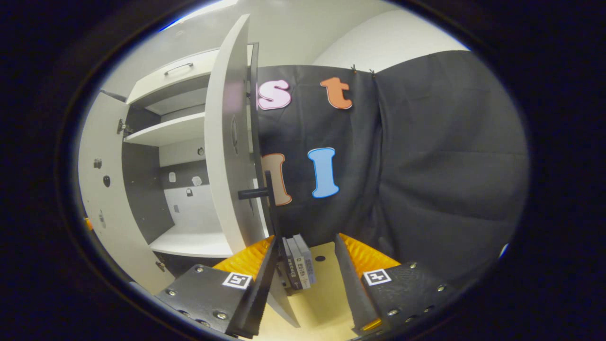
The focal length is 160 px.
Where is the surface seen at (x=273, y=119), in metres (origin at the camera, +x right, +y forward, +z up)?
(-0.149, 0.686, 0.304)

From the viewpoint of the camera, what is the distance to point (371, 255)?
0.096 m

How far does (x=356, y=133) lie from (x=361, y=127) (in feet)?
0.198

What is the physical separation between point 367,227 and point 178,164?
106.1 centimetres

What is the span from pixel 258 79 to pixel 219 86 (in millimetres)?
804

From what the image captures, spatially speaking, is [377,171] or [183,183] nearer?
[183,183]

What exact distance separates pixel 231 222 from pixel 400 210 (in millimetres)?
843

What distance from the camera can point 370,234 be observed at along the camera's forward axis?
844 mm

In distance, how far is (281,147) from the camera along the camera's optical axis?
69.4 centimetres

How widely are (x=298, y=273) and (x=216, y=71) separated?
0.545 metres

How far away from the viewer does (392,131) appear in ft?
2.410

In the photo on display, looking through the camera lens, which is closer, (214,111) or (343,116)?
(214,111)

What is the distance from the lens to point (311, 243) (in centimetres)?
74.5

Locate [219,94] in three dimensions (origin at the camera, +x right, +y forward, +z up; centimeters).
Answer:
(-6.4, 8.7, 6.8)

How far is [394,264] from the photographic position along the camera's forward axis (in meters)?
0.077

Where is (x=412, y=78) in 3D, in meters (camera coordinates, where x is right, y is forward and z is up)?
(0.644, 0.553, 0.648)

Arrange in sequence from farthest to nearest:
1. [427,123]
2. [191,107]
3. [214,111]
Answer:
[427,123], [191,107], [214,111]

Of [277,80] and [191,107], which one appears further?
[277,80]

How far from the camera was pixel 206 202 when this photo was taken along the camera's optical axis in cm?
49.0

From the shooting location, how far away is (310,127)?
2.372 feet

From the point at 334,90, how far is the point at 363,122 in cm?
27.3

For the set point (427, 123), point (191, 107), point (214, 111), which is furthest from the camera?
point (427, 123)

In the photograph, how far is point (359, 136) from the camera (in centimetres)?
78.3
